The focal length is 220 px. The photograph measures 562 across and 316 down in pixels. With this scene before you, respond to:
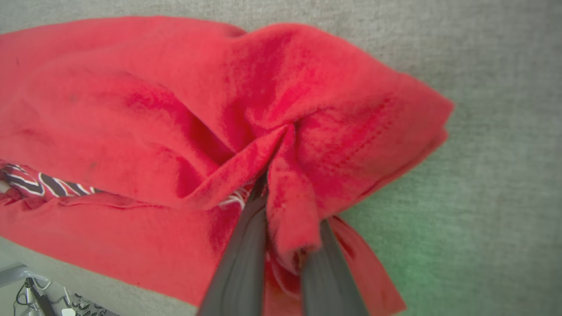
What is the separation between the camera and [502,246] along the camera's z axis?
67 millimetres

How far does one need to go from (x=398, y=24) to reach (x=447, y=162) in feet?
0.15

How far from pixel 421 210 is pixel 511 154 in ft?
0.10

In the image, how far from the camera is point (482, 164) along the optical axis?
0.07 meters

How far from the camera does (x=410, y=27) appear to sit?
0.06 meters

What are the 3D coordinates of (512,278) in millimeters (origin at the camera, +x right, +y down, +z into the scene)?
(80, 43, 67)

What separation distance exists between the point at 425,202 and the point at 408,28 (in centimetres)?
5.8

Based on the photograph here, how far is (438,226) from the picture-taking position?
73 mm

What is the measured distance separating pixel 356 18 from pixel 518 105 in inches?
2.17

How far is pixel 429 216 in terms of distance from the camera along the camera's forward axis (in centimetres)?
7.4

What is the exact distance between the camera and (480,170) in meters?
0.07

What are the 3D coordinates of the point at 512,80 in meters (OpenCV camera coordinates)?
(0.068, -0.022, 0.059)

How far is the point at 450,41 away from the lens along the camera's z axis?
62 mm

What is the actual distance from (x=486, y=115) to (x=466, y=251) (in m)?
0.05

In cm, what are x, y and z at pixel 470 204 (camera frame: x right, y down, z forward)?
(6.3, 1.7, 6.8)

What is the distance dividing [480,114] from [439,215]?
3.5 cm

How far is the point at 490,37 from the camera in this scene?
5.9 cm

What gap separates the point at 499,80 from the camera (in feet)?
0.20
